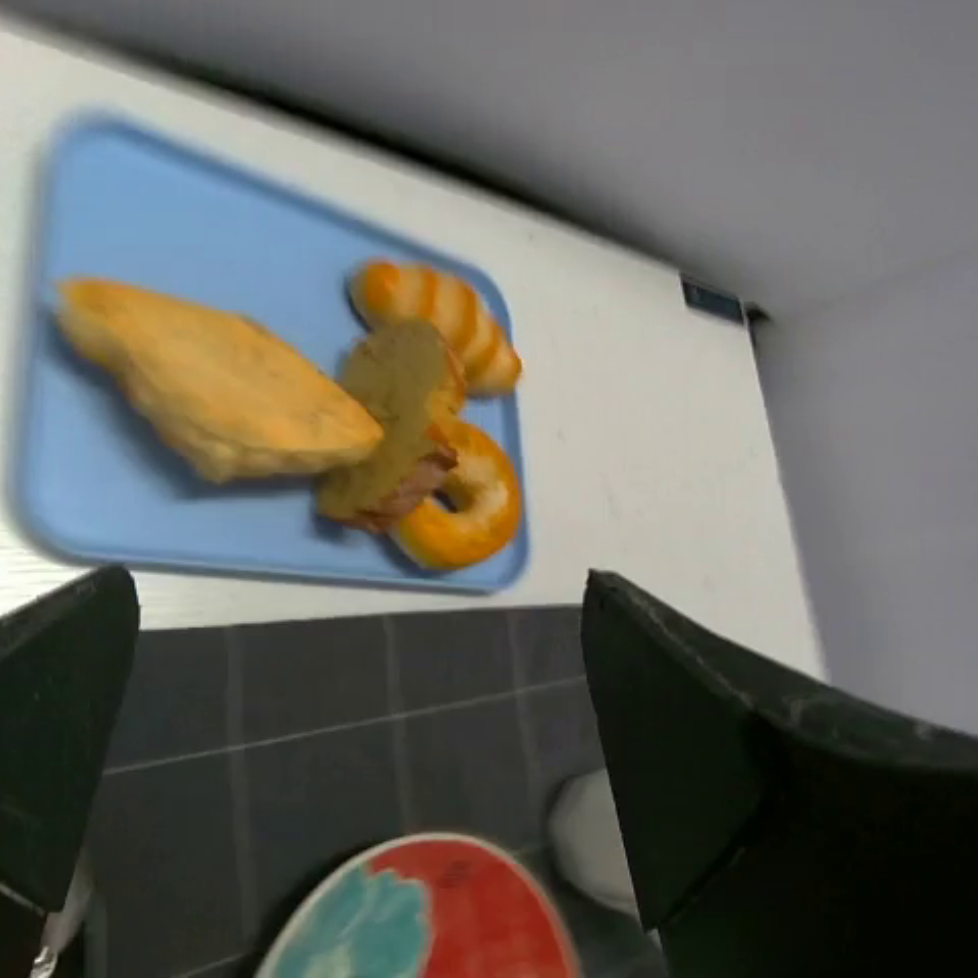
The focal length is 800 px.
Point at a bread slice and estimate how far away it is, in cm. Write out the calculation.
Location: (225, 392)
Opposite edges: (96, 280), (318, 472)
Apparent size = √((318 − 96)² + (472 − 280)²) = 294 px
Actual size ≈ 11.6 cm
Depth = focal length × actual size ÷ apparent size = 800 × 11.6 ÷ 294 = 31.6 cm
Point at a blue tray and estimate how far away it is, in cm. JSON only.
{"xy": [147, 212], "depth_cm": 35.7}
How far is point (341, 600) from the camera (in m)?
0.398
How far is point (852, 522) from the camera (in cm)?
75.2
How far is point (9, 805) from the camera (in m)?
0.101
